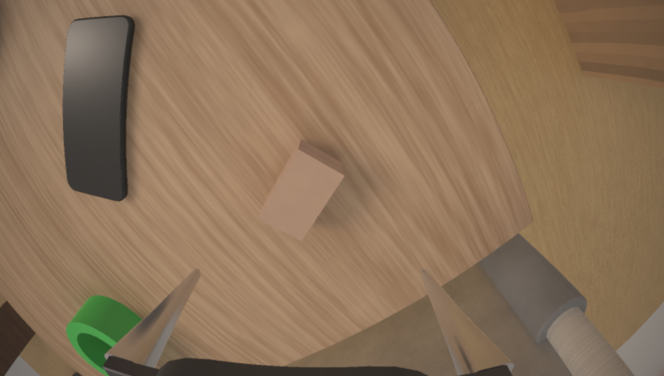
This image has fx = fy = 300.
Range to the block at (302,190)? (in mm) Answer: 190 mm
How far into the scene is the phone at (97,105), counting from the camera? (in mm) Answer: 180 mm
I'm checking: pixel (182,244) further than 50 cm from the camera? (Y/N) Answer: N
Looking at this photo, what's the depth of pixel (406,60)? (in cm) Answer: 19.1 cm
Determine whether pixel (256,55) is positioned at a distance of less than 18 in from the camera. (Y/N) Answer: Y
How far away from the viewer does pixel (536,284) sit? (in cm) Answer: 32.7 cm
